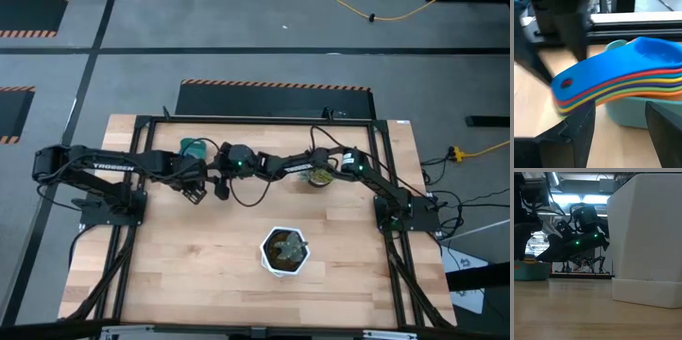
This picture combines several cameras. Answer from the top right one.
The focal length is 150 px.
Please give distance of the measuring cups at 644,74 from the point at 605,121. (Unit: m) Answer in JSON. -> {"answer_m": 0.084}
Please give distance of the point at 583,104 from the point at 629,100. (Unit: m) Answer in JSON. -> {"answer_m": 0.040}
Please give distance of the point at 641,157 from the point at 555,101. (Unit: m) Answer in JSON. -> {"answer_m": 0.098}
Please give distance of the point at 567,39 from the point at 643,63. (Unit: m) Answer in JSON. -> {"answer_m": 0.078}
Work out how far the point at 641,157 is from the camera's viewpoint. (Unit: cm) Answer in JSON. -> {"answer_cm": 14.4}
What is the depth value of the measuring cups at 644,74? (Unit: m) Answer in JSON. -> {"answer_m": 0.116}
